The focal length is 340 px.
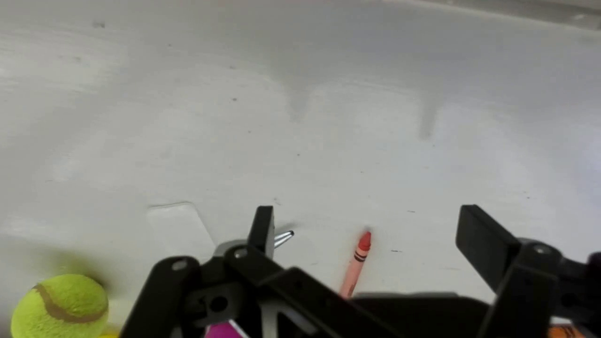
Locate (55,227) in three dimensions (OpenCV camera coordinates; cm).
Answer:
(-18.5, 4.2, 25.8)

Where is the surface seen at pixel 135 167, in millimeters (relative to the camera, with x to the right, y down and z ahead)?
(-106, -3, 217)

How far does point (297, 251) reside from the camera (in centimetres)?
25.0

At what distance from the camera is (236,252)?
0.377ft

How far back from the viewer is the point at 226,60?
172 mm

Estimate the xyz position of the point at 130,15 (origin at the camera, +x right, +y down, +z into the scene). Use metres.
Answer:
(-0.081, -0.074, 0.163)

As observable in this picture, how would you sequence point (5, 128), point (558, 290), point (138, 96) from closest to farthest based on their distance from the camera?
point (558, 290)
point (138, 96)
point (5, 128)

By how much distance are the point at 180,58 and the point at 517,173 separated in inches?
7.55

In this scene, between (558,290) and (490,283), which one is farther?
(490,283)

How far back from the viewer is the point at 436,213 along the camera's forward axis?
0.708ft

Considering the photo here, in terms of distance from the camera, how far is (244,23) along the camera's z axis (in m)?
0.160

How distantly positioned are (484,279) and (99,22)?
0.680 ft

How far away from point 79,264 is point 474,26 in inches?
12.74

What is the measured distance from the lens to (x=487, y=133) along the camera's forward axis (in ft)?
0.593

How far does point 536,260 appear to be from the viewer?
0.354 feet

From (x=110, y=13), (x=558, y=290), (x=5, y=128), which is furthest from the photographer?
(x=5, y=128)

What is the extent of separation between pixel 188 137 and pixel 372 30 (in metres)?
0.116

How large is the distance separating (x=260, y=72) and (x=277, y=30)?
0.023 metres

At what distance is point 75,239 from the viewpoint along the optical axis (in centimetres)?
26.4

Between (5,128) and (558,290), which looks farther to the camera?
(5,128)

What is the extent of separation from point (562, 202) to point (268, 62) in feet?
0.612

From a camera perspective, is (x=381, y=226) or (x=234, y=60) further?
(x=381, y=226)

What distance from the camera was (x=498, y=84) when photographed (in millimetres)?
165
